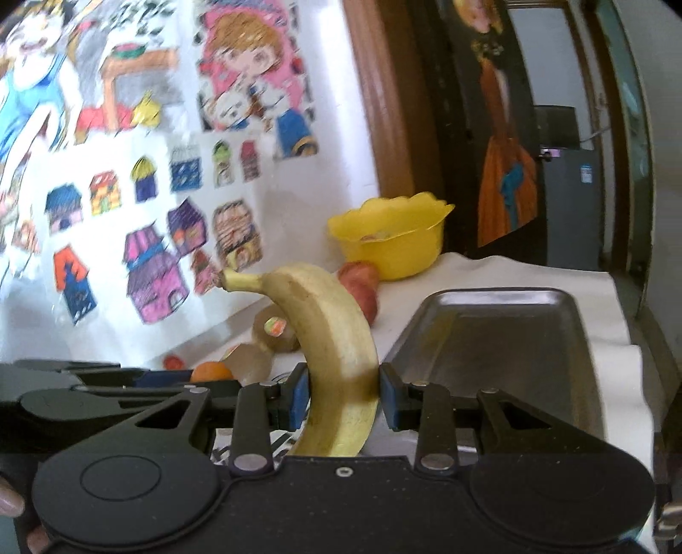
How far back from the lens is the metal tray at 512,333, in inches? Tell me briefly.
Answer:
That's 12.4in.
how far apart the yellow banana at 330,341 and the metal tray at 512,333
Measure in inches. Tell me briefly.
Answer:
About 10.7in apart.
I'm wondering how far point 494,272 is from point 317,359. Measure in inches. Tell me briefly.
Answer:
It comes to 17.5in.
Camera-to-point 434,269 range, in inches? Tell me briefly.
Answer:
21.3in, roughly.
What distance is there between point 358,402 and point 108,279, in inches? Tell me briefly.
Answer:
About 12.4in.
